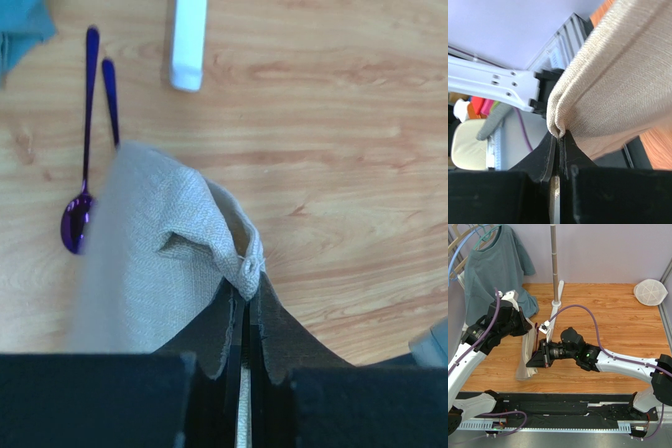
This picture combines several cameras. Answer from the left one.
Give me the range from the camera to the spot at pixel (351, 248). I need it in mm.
It's 489mm away.
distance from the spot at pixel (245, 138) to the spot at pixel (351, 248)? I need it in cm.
19cm
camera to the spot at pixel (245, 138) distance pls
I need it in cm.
The spot at pixel (245, 138) sits about 44cm away.
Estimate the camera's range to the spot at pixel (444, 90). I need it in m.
Close to 0.54m.
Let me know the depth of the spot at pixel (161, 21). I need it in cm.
I'd say 41cm.
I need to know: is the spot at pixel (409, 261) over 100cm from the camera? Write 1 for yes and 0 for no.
0
